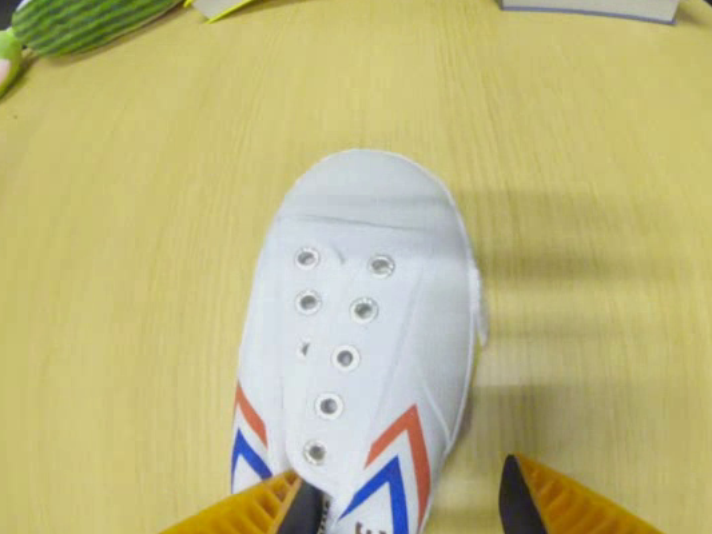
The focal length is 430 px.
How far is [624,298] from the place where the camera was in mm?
163

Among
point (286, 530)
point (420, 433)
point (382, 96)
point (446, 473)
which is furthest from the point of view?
point (382, 96)

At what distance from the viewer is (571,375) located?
15.4 centimetres

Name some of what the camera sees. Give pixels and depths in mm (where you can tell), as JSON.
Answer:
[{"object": "white canvas shoe", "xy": [354, 345], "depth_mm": 133}, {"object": "green striped plush toy", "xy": [98, 4]}, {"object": "round wooden table", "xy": [647, 251], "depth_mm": 170}]

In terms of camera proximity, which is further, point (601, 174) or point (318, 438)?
point (601, 174)

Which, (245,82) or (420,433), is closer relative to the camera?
(420,433)

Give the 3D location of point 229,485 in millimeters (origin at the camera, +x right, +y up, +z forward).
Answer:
(-58, -107, 159)

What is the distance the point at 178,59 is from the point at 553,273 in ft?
1.16

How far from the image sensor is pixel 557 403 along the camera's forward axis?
150 mm

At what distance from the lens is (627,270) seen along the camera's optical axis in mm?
168

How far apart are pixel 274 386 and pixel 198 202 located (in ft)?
0.46

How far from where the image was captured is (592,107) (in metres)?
0.21

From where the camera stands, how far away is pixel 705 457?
0.12m

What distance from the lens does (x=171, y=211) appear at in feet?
0.75

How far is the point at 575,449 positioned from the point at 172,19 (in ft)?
1.81

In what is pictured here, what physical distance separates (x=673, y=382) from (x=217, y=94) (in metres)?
0.34

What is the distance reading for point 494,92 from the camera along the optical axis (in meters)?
0.23

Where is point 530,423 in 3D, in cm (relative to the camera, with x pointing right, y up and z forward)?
(6.8, -7.1, 14.9)
